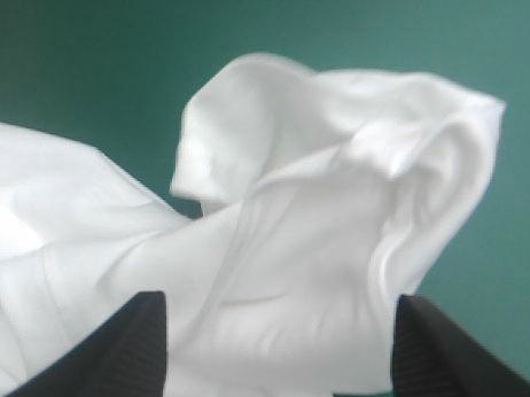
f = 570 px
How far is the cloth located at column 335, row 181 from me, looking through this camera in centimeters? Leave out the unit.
22.2

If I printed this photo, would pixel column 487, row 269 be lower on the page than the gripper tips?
no

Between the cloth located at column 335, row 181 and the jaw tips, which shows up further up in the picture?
the cloth located at column 335, row 181

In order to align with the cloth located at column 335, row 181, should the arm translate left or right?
right

